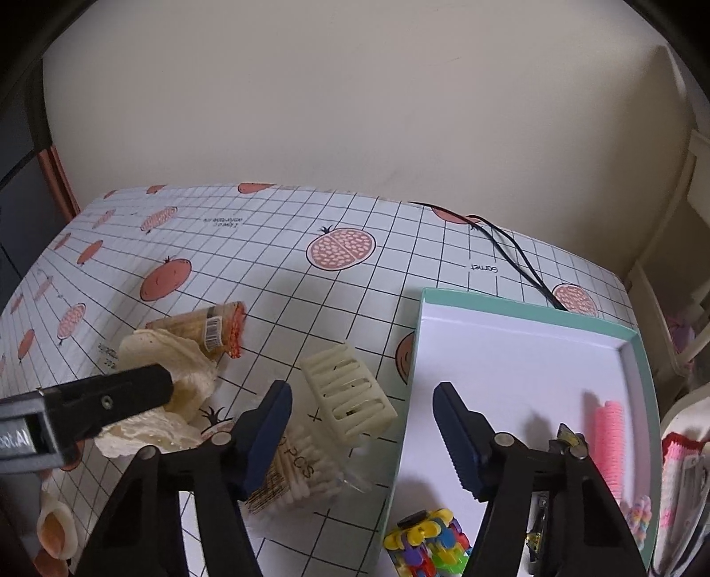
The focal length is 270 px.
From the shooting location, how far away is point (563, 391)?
0.532 ft

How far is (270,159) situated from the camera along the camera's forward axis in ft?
1.299

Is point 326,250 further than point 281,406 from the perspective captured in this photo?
Yes

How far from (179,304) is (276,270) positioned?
0.104 m

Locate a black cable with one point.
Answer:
(510, 248)

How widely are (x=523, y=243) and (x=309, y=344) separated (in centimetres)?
26.9

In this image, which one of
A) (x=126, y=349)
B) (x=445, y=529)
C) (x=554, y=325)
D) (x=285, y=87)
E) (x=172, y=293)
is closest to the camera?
(x=445, y=529)

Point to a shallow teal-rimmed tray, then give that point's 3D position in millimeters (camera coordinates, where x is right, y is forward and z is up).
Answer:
(523,310), at (126, 184, 2)

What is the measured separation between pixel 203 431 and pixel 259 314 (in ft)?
0.341

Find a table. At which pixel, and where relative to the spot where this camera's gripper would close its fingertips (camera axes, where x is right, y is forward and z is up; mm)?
[275, 248], offset (-88, 136, 103)

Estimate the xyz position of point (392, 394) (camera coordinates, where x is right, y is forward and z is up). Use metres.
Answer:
(0.022, 0.174, -0.054)

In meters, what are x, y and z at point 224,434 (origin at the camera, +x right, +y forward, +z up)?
(-0.043, 0.073, -0.038)

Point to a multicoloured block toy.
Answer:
(428, 548)

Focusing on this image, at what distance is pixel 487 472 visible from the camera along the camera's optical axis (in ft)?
0.209

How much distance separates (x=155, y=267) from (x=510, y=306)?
1.210 ft

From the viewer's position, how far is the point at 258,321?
0.688 ft

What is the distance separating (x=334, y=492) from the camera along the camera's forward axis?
0.125 m

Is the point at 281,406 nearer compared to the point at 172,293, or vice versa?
the point at 281,406

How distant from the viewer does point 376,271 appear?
244mm

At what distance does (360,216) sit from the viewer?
30.0cm

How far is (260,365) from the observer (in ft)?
0.611
